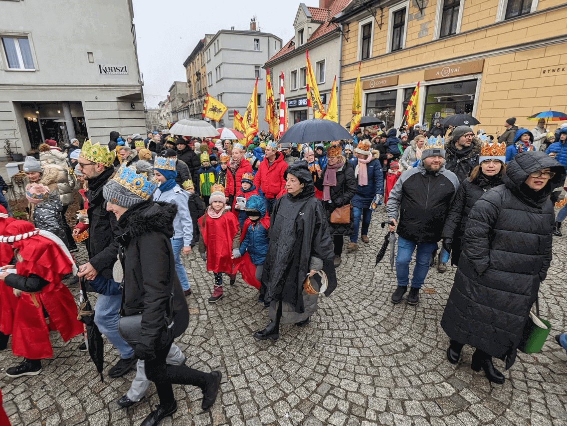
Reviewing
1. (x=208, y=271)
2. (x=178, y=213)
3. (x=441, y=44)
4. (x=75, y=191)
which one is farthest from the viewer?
(x=441, y=44)

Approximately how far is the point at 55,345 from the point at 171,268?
8.16ft

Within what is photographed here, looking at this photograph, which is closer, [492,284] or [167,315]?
[167,315]

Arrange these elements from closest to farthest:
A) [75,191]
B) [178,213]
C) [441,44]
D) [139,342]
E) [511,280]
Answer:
[139,342], [511,280], [178,213], [75,191], [441,44]

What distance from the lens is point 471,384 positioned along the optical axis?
2740 mm

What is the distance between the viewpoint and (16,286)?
234cm

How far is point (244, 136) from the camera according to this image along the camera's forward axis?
413 inches

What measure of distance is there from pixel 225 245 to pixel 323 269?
152 cm

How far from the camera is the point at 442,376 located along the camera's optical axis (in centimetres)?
282

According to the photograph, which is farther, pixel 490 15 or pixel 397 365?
pixel 490 15

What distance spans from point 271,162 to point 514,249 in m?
3.74

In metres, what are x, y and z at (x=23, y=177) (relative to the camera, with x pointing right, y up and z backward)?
(-7.49, 1.02, -7.68)

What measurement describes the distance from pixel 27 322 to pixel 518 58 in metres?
15.2

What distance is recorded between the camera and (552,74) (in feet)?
32.2

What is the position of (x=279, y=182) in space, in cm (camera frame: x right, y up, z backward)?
(-9, 57, -516)

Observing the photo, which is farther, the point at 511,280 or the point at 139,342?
the point at 511,280

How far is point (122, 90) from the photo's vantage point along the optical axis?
15417 mm

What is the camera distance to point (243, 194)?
199 inches

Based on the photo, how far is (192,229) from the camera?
3562 mm

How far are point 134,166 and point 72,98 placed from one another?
17.1m

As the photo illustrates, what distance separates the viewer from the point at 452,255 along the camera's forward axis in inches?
151

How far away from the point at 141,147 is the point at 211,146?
329 cm

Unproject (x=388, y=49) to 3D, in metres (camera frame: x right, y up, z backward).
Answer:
(5.70, 8.97, -15.57)
